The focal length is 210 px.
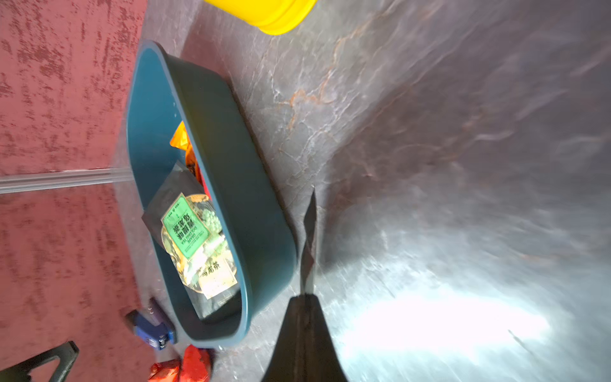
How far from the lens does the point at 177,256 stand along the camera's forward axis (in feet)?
0.692

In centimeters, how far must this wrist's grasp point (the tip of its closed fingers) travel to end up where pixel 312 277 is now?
8.8

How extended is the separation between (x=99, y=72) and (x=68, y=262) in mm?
518

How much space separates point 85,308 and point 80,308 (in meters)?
0.010

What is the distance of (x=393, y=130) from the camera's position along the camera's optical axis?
0.418ft

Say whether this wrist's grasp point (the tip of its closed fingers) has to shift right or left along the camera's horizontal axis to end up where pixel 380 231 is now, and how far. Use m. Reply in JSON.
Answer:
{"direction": "right", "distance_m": 0.052}

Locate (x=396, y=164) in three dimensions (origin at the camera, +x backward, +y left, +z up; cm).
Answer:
(-12.9, -5.7, 1.2)

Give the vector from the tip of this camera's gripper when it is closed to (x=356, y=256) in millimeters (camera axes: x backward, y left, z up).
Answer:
(-59, -39, 4)

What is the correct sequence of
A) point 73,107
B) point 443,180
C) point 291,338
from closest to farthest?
point 291,338 → point 443,180 → point 73,107

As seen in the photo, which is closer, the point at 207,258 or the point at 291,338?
the point at 291,338

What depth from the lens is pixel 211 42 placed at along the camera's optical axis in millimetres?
235

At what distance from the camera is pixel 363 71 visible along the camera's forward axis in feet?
0.439

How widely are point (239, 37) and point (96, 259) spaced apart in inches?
31.05

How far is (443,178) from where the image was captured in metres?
0.114

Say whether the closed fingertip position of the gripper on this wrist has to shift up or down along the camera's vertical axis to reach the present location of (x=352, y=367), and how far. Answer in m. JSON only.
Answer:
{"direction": "down", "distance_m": 0.082}

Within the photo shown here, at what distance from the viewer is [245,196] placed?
162 millimetres

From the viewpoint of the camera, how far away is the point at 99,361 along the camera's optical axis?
0.580 meters

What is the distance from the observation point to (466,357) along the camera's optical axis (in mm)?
118

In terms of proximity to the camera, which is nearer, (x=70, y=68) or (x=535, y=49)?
(x=535, y=49)

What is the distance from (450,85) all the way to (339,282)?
13.8 cm

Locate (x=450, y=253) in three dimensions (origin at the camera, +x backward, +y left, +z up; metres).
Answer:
(-0.117, -0.082, -0.034)

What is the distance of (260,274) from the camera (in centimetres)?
14.4

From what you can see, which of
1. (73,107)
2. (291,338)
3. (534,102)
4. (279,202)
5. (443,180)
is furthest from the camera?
(73,107)

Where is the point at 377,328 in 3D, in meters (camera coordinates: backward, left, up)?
(-0.151, -0.054, -0.093)

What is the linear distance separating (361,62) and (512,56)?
0.232 feet

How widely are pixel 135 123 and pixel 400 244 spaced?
30.0 centimetres
